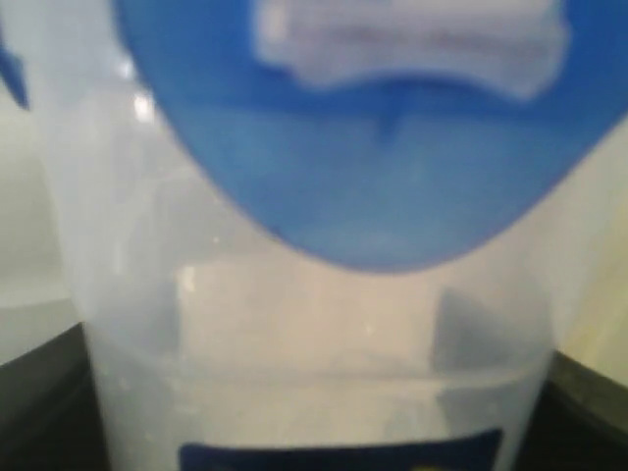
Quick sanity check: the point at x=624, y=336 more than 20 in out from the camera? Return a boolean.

false

